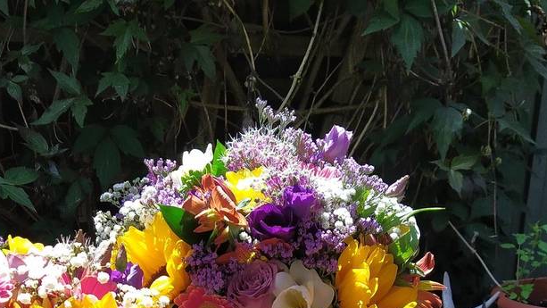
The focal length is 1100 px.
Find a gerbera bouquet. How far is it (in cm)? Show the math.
Location: (275, 252)
Opposite edges: (98, 214), (438, 300)
Size in pixels = sqrt((438 - 98)^2 + (300 - 214)^2) = 351 px
True size: about 32.3 cm
Distance from the camera = focal length * true size / size in pixels = 1100 * 32.3 / 351 = 101.2 cm
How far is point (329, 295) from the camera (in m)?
1.01
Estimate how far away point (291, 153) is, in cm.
107.0
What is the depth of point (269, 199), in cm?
100.1
